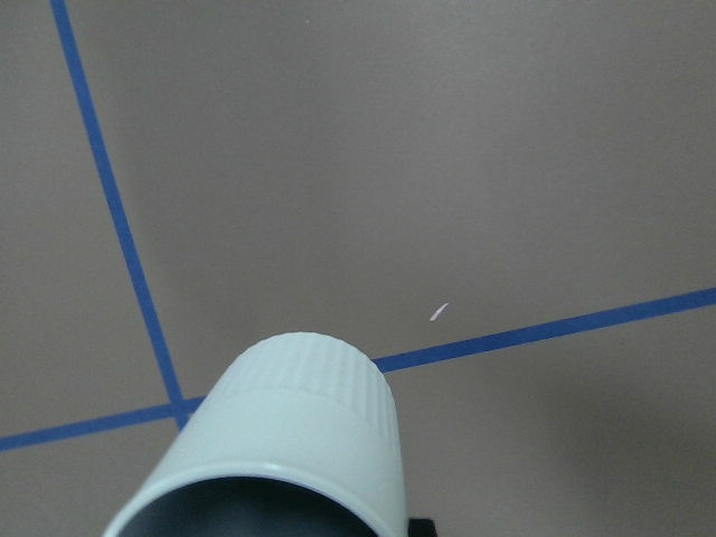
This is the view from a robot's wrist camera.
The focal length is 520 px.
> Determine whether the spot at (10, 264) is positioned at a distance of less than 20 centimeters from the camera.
No
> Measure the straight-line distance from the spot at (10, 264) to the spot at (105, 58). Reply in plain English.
They're about 15.6 centimeters apart.
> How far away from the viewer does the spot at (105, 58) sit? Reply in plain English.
Depth: 33.2 centimeters.
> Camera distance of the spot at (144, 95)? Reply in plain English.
That's 33.1 centimeters.
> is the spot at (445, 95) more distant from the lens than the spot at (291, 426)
Yes
